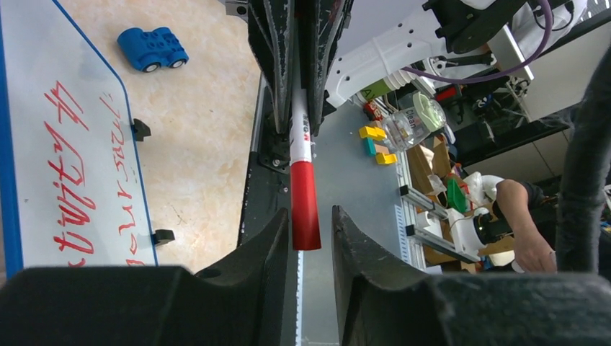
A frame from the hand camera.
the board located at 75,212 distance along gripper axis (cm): 4
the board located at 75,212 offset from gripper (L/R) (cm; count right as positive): -17
